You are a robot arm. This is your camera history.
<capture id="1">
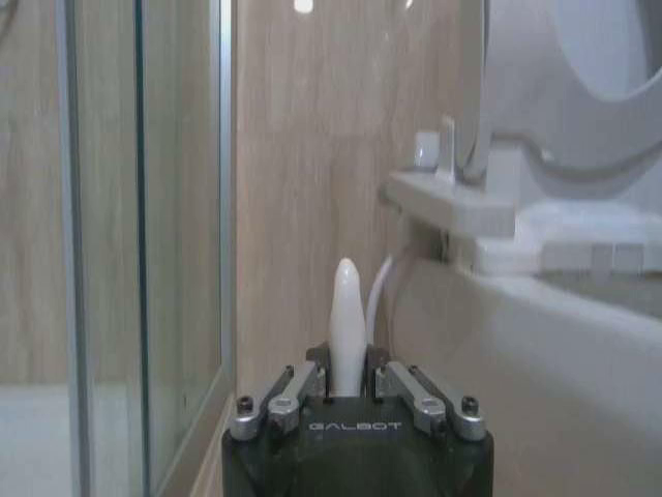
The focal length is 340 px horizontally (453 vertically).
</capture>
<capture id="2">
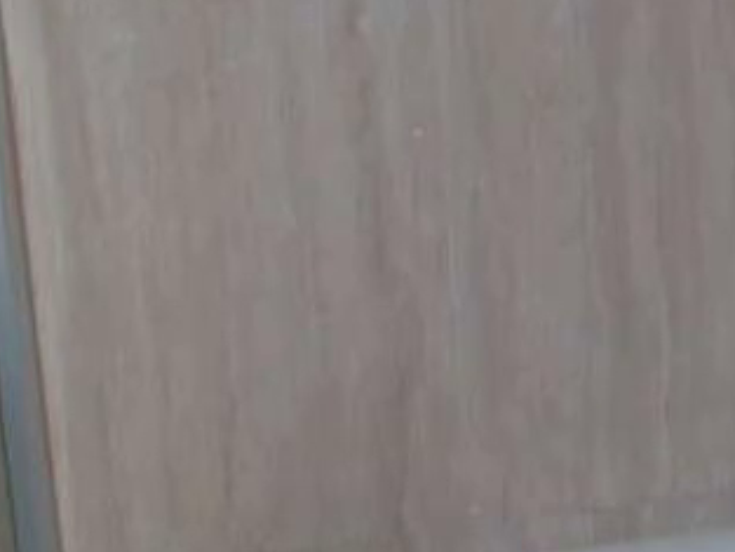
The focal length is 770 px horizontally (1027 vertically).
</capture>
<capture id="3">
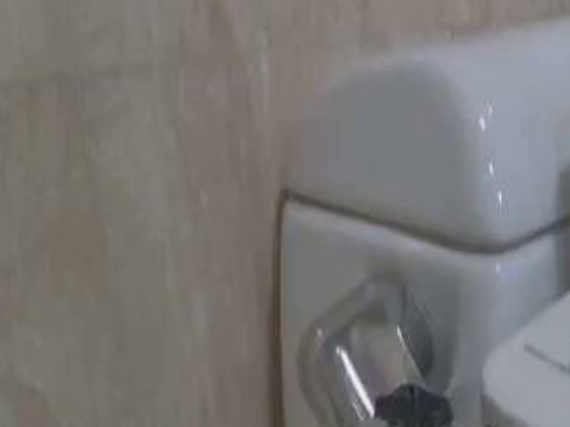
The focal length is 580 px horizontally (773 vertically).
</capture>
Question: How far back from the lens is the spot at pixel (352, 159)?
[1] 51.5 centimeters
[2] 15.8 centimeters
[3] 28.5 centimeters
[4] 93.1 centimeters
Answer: 3

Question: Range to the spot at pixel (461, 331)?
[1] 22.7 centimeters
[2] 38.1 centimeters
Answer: 1

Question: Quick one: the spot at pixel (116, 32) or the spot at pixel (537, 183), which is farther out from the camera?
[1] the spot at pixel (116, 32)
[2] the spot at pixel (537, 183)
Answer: 1

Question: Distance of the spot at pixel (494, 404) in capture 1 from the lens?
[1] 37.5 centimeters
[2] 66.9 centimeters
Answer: 1

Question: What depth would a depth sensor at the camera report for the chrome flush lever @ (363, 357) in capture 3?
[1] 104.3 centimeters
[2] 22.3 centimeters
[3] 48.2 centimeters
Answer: 2

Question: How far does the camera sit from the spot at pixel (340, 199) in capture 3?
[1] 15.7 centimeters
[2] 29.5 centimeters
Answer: 2

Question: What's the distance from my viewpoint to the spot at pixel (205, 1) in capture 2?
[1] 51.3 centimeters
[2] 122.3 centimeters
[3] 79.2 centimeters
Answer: 3

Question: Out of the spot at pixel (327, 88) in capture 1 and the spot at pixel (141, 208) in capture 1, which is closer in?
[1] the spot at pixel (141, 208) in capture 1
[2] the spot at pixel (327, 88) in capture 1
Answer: 1

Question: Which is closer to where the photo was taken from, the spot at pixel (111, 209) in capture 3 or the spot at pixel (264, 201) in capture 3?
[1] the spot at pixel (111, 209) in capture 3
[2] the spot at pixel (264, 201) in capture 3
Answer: 1

